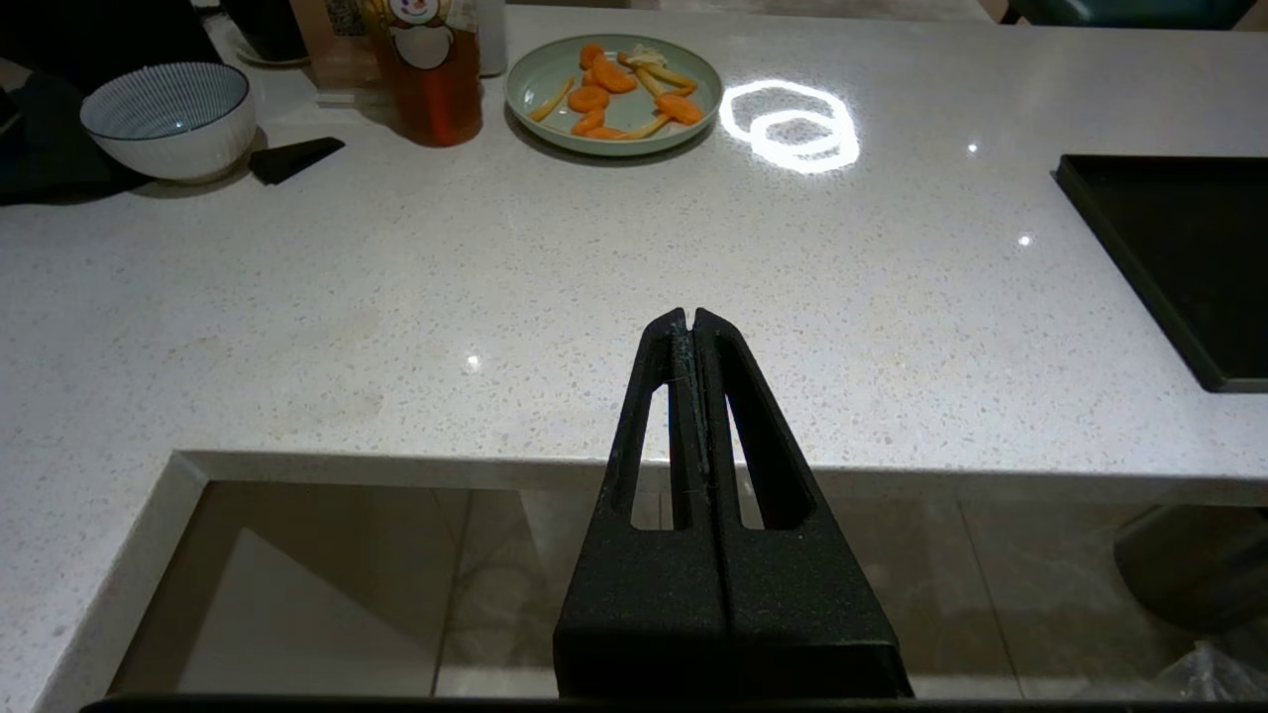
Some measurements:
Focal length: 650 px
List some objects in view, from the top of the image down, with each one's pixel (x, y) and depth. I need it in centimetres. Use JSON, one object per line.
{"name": "carrot slice", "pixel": [606, 73], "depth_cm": 62.2}
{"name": "green plate", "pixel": [536, 76], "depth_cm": 61.4}
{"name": "carrot slice", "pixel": [584, 99], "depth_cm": 60.4}
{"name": "carrot slice", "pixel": [681, 109], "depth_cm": 58.4}
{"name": "white striped bowl", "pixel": [191, 122], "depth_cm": 51.9}
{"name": "black plastic part", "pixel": [278, 164], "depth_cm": 51.4}
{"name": "black tray", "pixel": [1189, 235], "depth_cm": 50.9}
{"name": "dark trash can", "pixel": [1204, 569], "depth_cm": 107.6}

